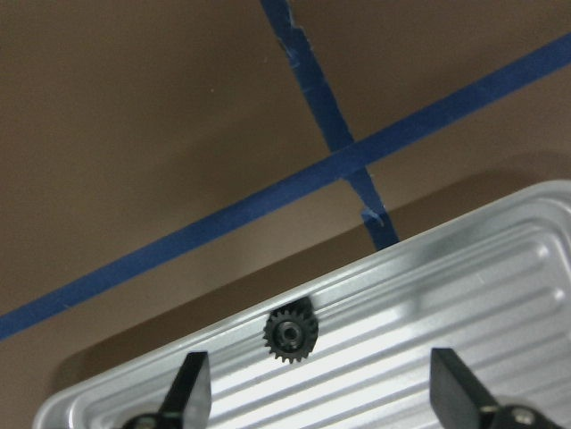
[request] the small black bearing gear how wide
Report lengths in centimetres. No need to be exact.
[reply] 2 centimeters
[request] distance from camera to the ribbed metal tray, in centimetres? No need to be exact.
[reply] 17 centimeters
